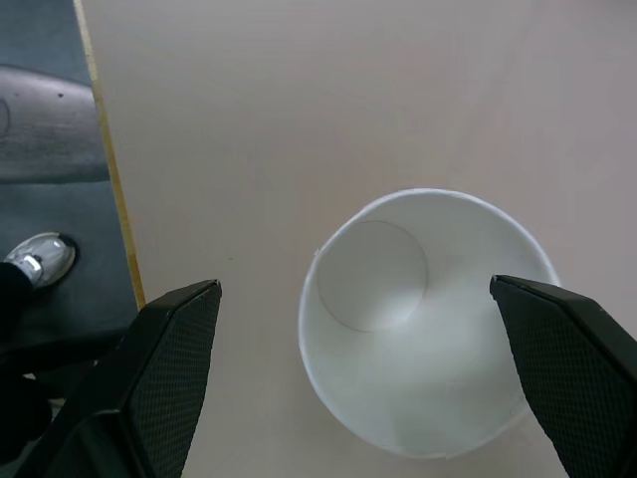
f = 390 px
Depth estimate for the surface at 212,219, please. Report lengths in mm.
around 188 millimetres
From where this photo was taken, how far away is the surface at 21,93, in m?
around 0.28 metres
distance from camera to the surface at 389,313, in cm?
around 19 centimetres
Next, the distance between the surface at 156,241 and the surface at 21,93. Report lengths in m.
around 0.20 metres
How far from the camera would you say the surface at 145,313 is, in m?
around 0.08 metres
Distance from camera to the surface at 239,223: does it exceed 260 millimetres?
nope
